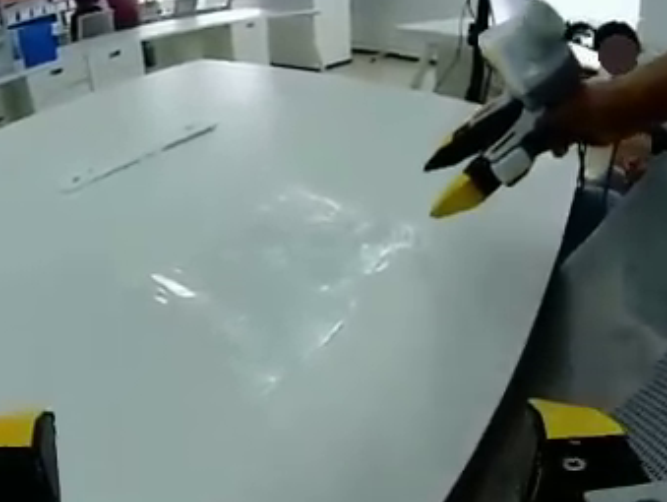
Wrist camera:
<question>Would the faint sheen @ (274,266) be more than 730 millimetres from the camera in this shot? (yes/no)</question>
<answer>no</answer>
<question>How far is it from the faint sheen @ (274,266) over to the spot at pixel (24,109)?</question>
<answer>2678 millimetres</answer>
<question>By what amount is the spot at pixel (24,109) deeper than the spot at pixel (483,207)?</question>
<answer>1537 millimetres</answer>
<question>How far is the spot at pixel (583,14) from where the picture was taken?</question>
<answer>3369 millimetres</answer>
